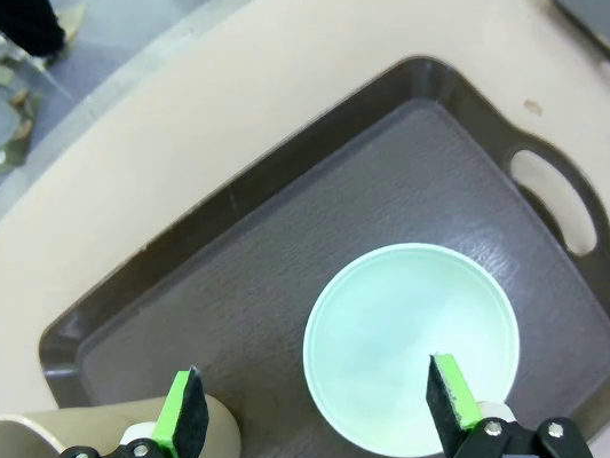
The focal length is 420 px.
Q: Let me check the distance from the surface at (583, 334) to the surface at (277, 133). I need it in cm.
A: I'd say 26.7 centimetres.
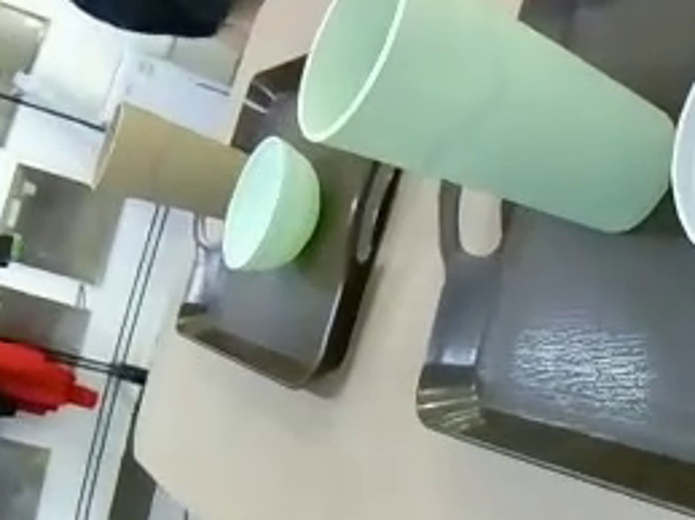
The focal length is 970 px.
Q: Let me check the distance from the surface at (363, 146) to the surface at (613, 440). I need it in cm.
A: I'd say 17.4 centimetres.
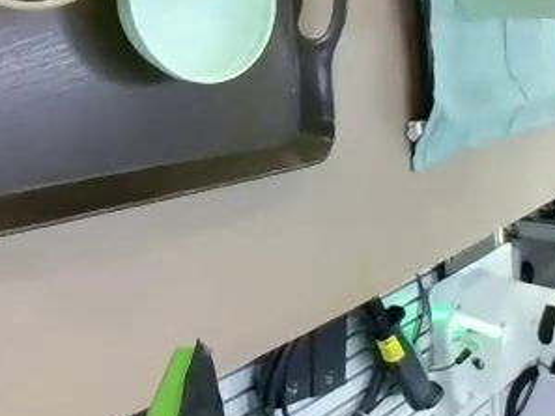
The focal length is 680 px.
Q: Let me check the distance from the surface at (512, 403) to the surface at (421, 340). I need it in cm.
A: I'd say 23.0 centimetres.
